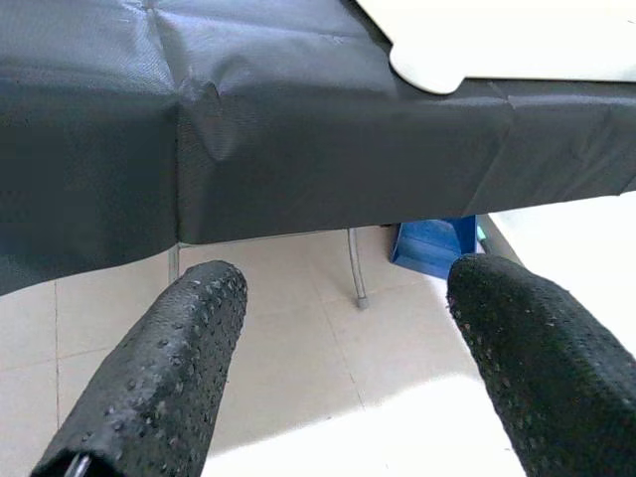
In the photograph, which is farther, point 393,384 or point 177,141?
point 393,384

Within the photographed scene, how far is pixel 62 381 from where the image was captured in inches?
29.90

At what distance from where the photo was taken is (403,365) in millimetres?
958

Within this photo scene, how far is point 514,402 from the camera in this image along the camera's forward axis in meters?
0.073

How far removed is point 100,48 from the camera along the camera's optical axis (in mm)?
227

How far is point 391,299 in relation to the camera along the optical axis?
105.5cm

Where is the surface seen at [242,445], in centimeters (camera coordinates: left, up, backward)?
(15.2, -40.4, -77.8)

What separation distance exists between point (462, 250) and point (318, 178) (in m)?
0.909

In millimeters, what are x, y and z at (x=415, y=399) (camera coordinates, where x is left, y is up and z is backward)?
(-215, -371, -917)

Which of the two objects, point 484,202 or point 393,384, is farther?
point 393,384

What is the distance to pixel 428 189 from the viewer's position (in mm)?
352

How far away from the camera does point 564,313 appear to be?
69 mm

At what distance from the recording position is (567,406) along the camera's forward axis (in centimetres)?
6.1

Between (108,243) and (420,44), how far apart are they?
0.258 metres

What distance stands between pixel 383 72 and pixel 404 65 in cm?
1.6

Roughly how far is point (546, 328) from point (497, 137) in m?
0.302

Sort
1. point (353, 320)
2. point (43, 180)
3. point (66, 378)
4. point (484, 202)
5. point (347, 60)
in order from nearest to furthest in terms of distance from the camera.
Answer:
point (43, 180)
point (347, 60)
point (484, 202)
point (66, 378)
point (353, 320)

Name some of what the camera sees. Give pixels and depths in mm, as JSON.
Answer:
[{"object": "blue box", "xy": [431, 244], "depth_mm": 1097}]
